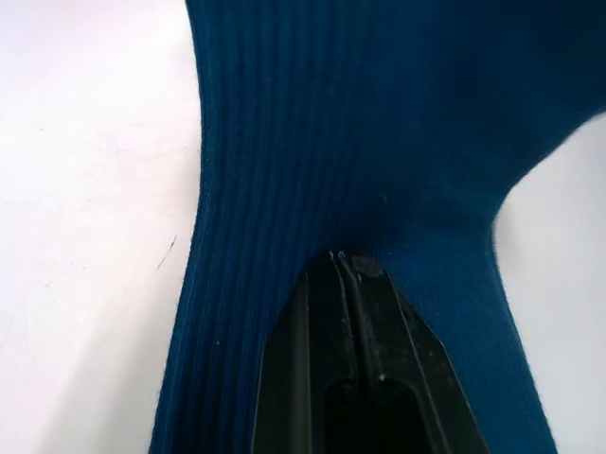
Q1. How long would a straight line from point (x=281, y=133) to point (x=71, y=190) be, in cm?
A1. Roughly 8.6 cm.

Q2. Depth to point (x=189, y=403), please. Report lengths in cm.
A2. Around 7.5 cm.

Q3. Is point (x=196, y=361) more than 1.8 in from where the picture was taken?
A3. Yes.

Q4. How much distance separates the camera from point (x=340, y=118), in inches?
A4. I'd estimate 3.1 in.

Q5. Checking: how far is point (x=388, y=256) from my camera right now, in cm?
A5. I'd estimate 9.5 cm.

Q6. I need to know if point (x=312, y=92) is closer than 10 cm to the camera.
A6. Yes.

